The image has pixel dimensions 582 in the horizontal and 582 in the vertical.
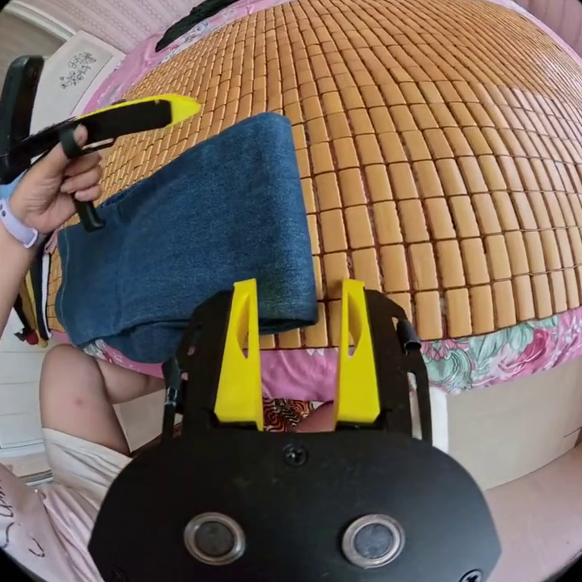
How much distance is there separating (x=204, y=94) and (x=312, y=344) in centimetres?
47.8

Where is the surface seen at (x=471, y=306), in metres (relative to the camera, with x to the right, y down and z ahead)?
(0.155, 0.015, 0.153)

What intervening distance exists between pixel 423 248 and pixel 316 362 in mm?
143

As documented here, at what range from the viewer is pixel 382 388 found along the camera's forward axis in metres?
0.066

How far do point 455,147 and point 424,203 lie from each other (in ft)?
0.278

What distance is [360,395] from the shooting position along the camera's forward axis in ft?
0.213

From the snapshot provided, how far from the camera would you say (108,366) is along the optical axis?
0.512m

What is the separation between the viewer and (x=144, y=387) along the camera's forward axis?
0.622m

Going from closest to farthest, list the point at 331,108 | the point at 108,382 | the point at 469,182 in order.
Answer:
the point at 469,182, the point at 331,108, the point at 108,382

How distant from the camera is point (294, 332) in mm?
207

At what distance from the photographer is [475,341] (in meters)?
0.153

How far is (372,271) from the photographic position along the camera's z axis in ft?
0.609

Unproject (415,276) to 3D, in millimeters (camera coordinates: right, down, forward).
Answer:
(107, -12, 173)

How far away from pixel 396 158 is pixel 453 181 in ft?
0.204

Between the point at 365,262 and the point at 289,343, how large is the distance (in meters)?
0.103

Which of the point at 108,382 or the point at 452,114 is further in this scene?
the point at 108,382

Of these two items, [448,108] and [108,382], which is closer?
[448,108]

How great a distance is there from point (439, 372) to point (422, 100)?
302mm

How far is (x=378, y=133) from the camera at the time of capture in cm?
19.4

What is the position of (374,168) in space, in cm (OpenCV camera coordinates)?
(8.3, -12.2, 19.2)

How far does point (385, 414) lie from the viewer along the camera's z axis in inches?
2.33

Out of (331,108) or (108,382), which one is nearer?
(331,108)

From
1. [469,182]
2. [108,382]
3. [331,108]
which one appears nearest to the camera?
[469,182]
